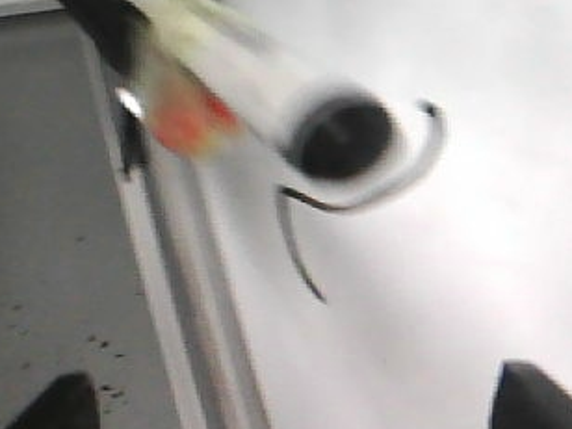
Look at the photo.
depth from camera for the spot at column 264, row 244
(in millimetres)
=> 321 millimetres
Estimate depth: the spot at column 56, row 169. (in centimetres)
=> 118.7 centimetres
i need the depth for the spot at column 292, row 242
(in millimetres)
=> 313 millimetres
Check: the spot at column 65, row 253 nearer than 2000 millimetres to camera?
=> yes
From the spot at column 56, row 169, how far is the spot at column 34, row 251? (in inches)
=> 4.4 inches
